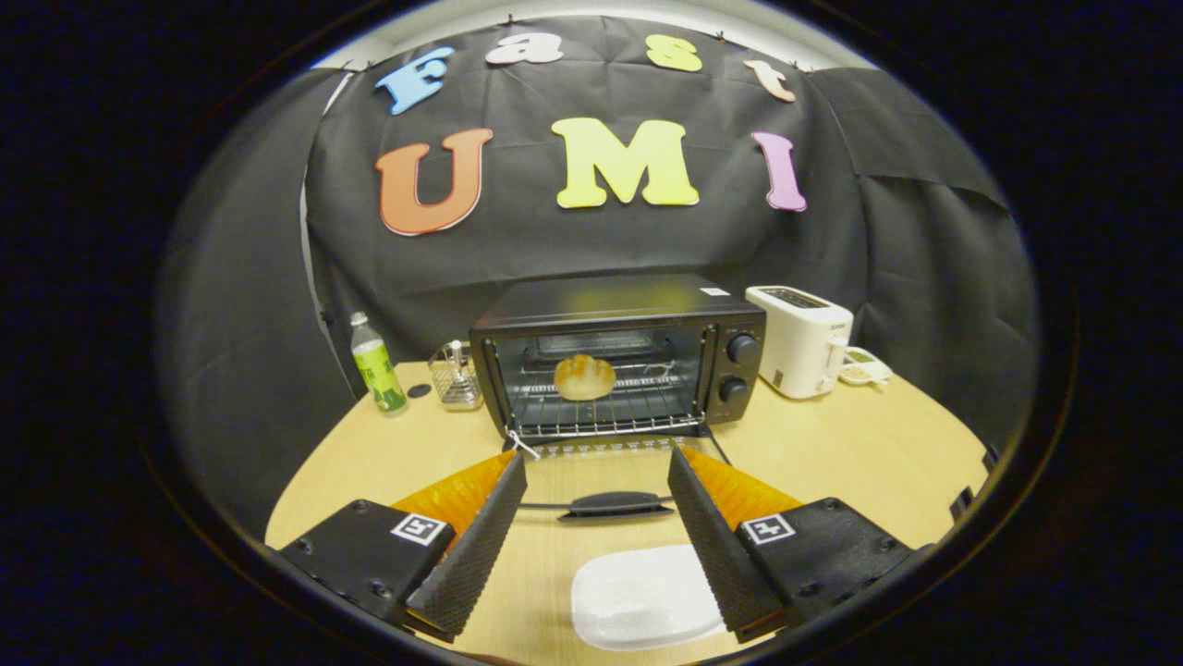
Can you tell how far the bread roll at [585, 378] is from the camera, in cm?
~34.0 centimeters
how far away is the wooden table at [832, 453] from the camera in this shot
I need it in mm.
~269 millimeters
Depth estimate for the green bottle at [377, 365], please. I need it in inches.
~14.3 inches
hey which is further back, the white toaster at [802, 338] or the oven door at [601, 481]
The white toaster
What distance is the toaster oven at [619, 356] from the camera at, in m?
~0.495 meters
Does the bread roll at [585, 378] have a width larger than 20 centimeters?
No
